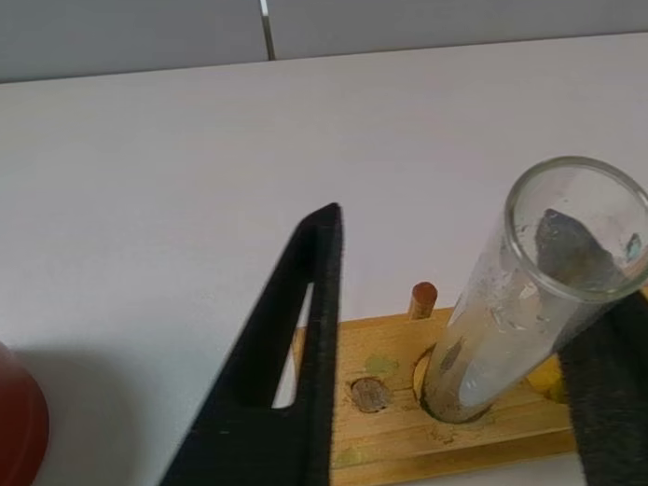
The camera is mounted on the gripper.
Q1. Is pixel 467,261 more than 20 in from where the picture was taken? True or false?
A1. false

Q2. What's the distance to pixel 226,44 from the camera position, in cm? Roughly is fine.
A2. approx. 32 cm

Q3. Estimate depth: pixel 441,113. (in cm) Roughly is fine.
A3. approx. 31 cm

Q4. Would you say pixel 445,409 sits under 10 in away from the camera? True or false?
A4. true

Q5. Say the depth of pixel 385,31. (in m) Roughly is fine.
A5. approx. 0.32 m

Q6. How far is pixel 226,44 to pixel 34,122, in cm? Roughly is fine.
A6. approx. 10 cm

